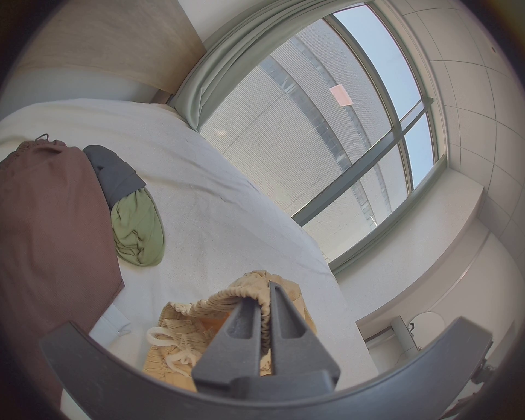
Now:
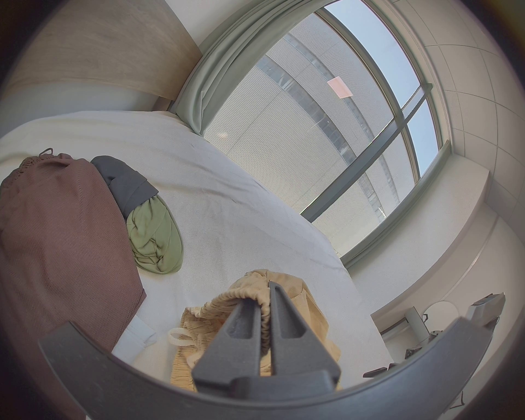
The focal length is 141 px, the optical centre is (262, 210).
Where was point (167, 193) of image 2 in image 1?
[155, 186]
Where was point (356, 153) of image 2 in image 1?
[352, 161]
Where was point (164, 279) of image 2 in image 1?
[143, 271]
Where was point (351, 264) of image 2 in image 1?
[338, 270]
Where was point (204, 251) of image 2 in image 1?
[186, 247]
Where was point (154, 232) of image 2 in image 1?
[137, 223]
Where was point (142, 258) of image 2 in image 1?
[123, 249]
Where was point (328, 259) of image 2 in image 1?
[315, 263]
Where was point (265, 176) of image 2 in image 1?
[258, 177]
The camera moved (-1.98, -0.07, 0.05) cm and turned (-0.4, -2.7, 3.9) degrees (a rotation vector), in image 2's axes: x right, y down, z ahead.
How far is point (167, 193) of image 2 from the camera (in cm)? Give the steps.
Same point in image 1: (155, 186)
Lens distortion: too large to triangulate
Estimated depth ~ 31.4 cm
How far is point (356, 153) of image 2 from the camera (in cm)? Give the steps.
Same point in image 1: (352, 161)
Lens distortion: too large to triangulate
Estimated depth ~ 126.5 cm
